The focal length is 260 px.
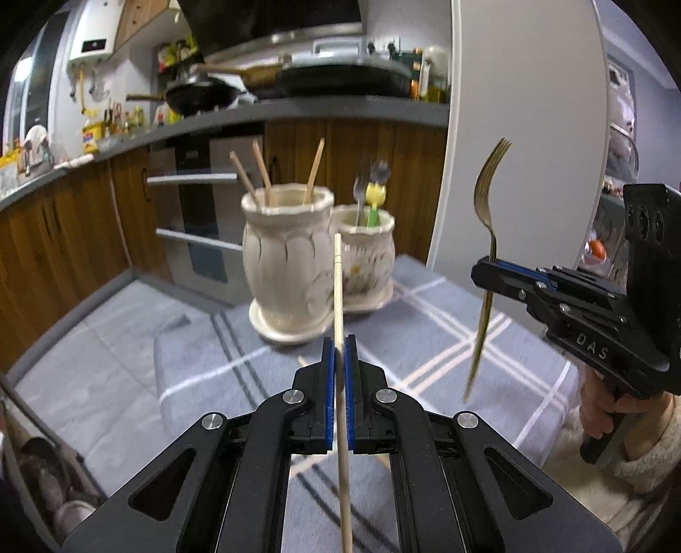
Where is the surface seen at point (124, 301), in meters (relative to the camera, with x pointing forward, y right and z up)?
(1.049, -1.160, -0.109)

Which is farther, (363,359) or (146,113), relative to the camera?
(146,113)

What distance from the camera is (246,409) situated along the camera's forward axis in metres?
0.205

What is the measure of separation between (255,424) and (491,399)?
249mm

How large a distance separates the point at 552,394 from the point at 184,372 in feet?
1.350

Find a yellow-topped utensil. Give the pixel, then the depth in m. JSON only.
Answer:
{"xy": [375, 200], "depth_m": 0.309}

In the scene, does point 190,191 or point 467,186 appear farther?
point 190,191

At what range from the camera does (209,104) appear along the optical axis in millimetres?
856

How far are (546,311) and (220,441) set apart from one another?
15.6 centimetres

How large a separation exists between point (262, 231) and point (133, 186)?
1122mm

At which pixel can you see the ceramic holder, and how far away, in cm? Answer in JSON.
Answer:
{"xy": [287, 264], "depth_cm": 21.6}

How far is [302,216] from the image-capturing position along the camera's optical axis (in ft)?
0.665

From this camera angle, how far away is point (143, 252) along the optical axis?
3.407ft

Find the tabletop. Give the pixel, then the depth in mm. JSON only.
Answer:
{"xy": [426, 340], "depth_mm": 294}

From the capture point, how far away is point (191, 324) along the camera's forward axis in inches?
11.32

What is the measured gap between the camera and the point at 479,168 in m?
0.346

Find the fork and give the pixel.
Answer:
(485, 218)

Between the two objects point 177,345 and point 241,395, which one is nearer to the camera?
point 241,395

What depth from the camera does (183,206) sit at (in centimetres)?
77.4

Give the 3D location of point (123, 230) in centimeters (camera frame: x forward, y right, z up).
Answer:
(103.5, -117.2, 27.1)

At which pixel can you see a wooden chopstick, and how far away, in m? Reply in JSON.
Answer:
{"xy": [337, 294], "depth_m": 0.149}

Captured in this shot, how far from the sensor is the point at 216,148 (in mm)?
619
